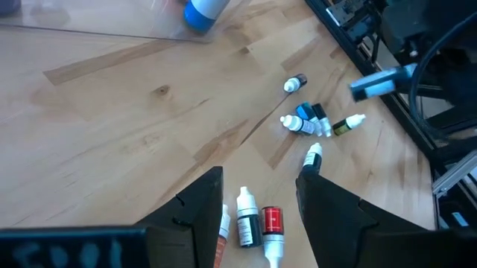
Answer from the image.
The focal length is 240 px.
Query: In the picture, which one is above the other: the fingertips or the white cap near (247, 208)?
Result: The fingertips appear above the white cap near (247, 208) in the picture.
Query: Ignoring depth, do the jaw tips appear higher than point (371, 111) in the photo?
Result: No.
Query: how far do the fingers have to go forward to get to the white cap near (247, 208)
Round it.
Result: About 0.08 m along the axis.
